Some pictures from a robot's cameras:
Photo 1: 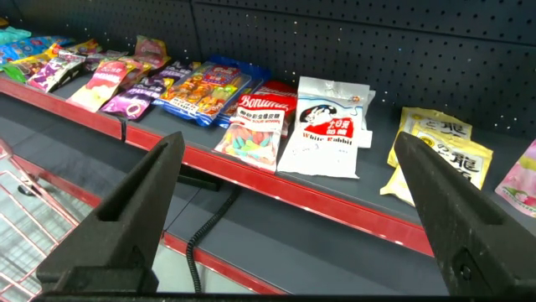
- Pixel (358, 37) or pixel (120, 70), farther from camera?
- That's pixel (120, 70).
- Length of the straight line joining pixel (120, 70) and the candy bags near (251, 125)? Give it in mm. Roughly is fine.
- About 414 mm.
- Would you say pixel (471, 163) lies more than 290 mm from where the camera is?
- yes
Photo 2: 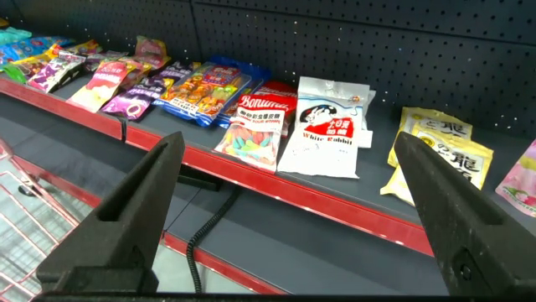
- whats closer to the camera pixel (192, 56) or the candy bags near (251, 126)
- The candy bags near (251, 126) is closer.
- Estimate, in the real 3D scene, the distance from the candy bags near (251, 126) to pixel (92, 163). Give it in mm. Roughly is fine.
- About 871 mm, straight-line.
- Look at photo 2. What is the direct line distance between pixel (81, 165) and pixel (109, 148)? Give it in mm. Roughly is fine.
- Just about 118 mm.
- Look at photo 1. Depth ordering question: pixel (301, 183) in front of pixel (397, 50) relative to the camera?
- yes
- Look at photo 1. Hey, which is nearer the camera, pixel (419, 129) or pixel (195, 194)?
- Pixel (419, 129) is closest.
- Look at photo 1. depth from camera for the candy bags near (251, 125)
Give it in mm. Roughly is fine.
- About 544 mm from the camera.
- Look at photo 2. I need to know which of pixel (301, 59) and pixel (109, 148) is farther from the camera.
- Pixel (109, 148), by depth.
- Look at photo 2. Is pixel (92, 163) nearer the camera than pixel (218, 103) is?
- no
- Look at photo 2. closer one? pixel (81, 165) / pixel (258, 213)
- Pixel (258, 213), it seems.
